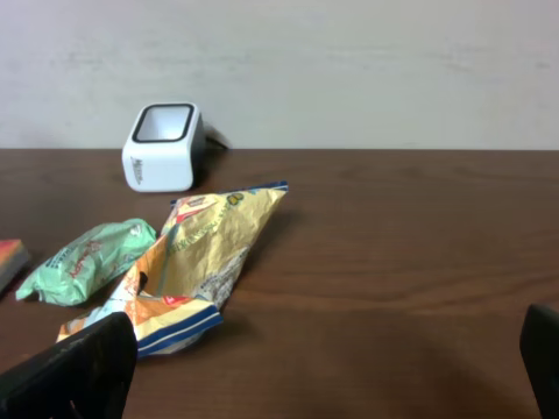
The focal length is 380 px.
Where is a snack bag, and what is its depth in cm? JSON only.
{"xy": [198, 244], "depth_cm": 33.3}
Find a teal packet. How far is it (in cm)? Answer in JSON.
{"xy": [101, 254], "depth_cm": 34.1}
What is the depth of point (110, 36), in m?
0.546
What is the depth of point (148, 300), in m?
0.248
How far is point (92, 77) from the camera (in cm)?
57.8
